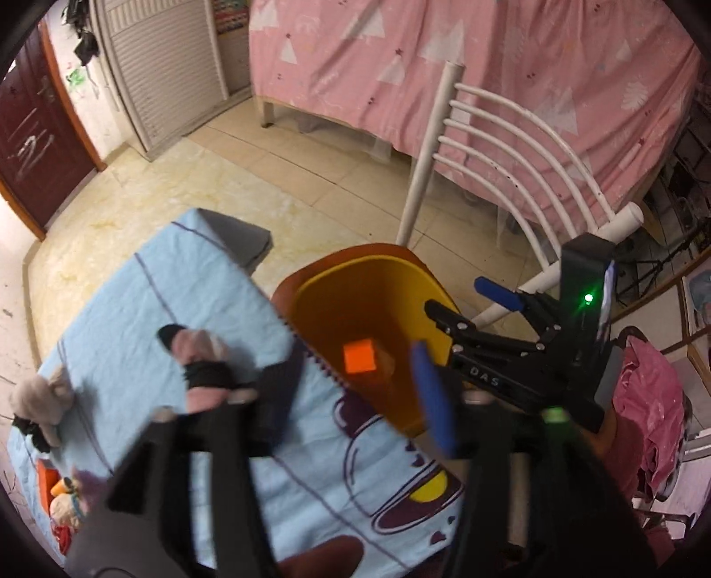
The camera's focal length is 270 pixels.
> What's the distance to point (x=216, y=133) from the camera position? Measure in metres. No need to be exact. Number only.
1.5
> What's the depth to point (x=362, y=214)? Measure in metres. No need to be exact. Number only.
1.2
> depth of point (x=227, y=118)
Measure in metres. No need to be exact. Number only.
1.6
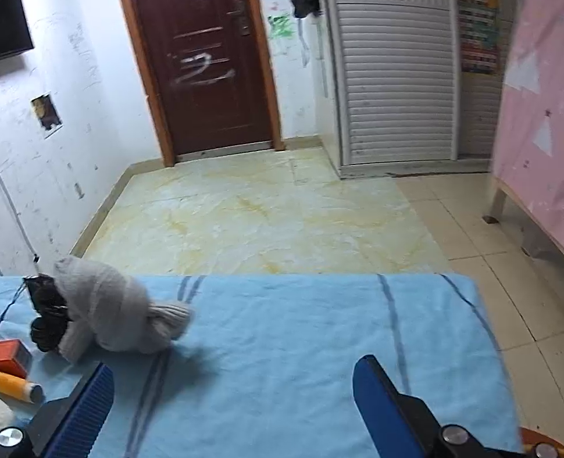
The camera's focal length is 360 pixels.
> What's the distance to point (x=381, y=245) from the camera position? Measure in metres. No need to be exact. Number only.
1.6
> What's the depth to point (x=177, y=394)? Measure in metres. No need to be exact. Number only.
0.2
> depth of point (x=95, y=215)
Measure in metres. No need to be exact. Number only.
1.9
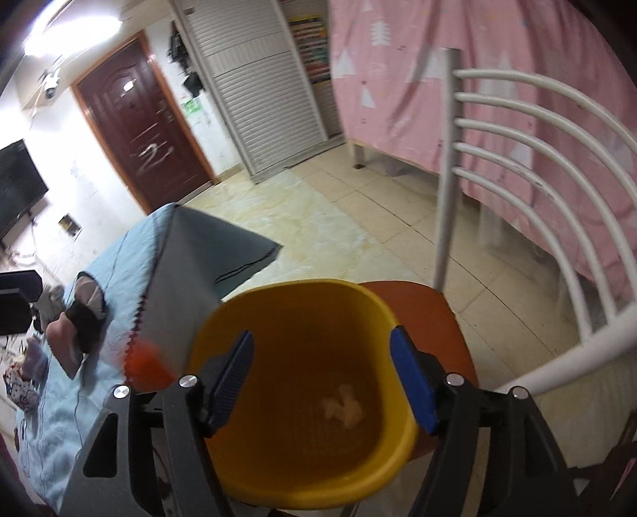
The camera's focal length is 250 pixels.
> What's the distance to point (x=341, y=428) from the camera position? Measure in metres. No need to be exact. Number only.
0.3
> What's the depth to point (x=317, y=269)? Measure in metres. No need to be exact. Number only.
1.2
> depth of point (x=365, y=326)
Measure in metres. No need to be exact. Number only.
0.3
